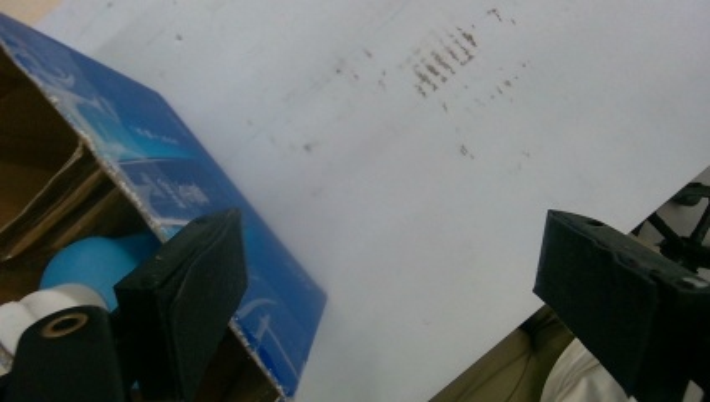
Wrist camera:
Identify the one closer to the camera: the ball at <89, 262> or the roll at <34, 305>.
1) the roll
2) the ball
1
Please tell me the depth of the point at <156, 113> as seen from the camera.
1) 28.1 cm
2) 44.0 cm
1
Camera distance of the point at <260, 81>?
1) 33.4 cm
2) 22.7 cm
1
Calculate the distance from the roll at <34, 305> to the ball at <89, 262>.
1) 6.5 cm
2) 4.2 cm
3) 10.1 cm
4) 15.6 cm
2
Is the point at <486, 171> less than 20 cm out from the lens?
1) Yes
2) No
2
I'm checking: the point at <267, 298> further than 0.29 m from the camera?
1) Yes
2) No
2
